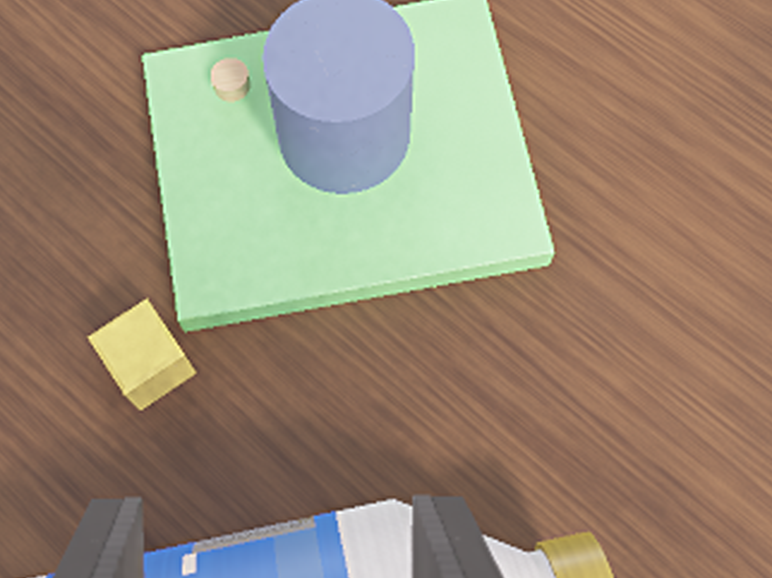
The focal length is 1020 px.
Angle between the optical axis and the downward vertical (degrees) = 20
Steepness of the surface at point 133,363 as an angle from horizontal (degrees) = 1
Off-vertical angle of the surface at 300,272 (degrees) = 90
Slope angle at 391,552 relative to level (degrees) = 32
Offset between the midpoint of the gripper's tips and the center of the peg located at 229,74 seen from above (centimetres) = 17
